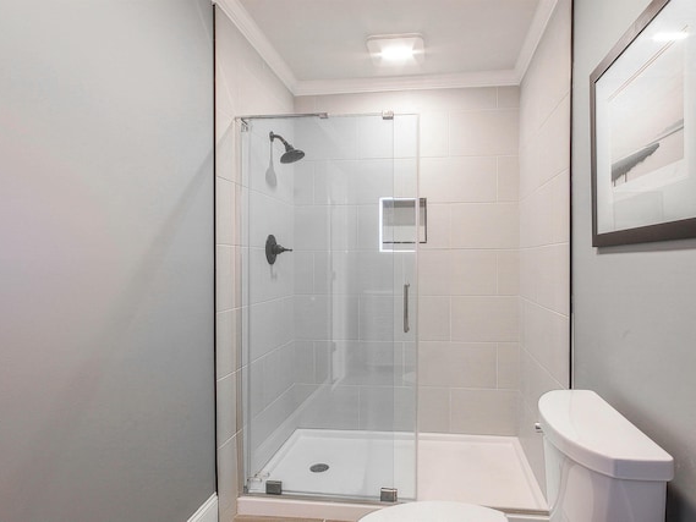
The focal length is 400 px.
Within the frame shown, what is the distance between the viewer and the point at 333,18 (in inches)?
79.7

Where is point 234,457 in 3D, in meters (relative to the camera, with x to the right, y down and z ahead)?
(-0.55, 0.96, 1.99)

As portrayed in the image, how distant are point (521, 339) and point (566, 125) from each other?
1.38 m

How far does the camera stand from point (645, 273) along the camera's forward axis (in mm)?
1038

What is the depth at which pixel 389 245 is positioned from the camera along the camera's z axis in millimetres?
2030

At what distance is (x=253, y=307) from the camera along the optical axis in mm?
2077

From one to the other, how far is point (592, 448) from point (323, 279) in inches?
55.4

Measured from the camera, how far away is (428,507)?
1.38m

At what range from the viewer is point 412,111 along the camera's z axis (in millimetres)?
2704

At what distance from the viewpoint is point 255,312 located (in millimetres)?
2082

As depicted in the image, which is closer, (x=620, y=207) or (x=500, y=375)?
(x=620, y=207)

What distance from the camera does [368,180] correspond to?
6.68 feet

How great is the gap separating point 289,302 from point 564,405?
4.44 feet

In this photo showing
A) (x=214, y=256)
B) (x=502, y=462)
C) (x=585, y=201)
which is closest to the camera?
(x=585, y=201)

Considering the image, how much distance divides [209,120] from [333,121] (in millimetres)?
581

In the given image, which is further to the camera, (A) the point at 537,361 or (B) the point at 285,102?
(B) the point at 285,102

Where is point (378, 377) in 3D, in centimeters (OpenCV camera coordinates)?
(16, 60, 207)

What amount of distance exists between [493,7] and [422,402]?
2322 mm

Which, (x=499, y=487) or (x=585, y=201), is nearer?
(x=585, y=201)

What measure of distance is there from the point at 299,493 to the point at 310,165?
1.63 meters

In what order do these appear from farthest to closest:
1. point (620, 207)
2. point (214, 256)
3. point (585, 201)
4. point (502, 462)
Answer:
point (502, 462), point (214, 256), point (585, 201), point (620, 207)

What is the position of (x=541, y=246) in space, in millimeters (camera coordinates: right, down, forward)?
(1005, -76, 2060)

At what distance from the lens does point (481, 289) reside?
2.64m
